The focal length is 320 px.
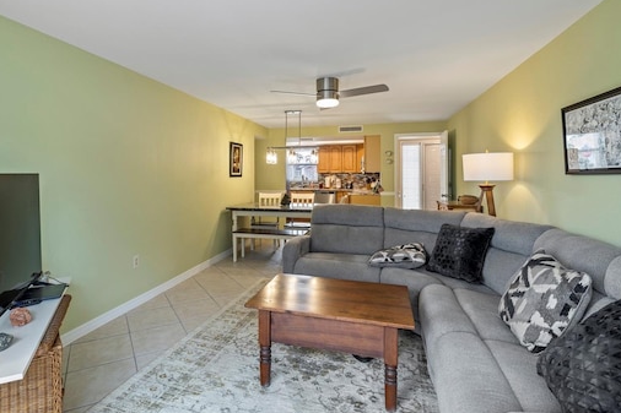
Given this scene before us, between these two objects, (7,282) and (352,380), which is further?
(352,380)

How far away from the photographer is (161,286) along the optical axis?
11.5ft

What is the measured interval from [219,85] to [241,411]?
3.12 metres

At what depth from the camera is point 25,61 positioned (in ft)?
6.53

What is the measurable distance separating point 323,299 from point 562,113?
2.23 meters

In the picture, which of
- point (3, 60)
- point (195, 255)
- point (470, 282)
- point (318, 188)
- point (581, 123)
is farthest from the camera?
point (318, 188)

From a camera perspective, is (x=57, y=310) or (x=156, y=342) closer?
(x=57, y=310)

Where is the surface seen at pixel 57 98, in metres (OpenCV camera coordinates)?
(-1.96, -0.84, 2.23)

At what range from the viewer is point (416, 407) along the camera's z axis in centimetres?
191

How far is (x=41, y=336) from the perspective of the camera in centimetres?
141

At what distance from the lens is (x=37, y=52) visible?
2062 mm

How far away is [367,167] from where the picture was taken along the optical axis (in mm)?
7229

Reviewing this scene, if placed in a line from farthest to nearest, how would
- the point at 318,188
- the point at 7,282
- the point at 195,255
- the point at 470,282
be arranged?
the point at 318,188 → the point at 195,255 → the point at 470,282 → the point at 7,282

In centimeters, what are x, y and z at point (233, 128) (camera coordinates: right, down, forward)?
(-131, -134, 514)

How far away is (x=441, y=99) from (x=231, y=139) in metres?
3.22

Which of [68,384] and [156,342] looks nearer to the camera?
[68,384]

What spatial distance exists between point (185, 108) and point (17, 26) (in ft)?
6.29

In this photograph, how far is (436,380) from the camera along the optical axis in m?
1.69

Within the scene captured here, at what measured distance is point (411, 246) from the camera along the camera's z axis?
3128mm

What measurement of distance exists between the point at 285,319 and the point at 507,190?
2867mm

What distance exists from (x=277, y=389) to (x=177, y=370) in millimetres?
705

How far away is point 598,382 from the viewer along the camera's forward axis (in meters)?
1.16

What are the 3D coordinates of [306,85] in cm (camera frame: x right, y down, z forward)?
(-7, -141, 355)
